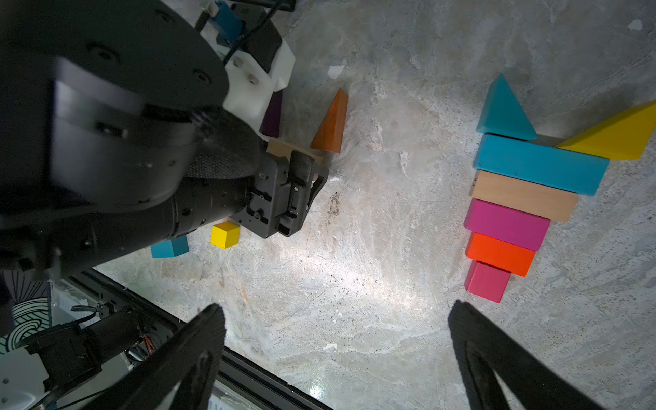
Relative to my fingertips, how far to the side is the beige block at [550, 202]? Around 18.7 centimetres right.
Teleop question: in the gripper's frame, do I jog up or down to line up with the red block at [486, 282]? The gripper should go down.
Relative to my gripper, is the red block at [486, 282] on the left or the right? Right.
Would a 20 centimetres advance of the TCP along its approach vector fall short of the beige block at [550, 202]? no
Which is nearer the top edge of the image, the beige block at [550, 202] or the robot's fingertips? The beige block at [550, 202] is closer to the top edge than the robot's fingertips.
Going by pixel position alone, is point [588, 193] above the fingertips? Yes.
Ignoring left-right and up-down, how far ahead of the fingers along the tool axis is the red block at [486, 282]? 10.3 centimetres along the approach axis.
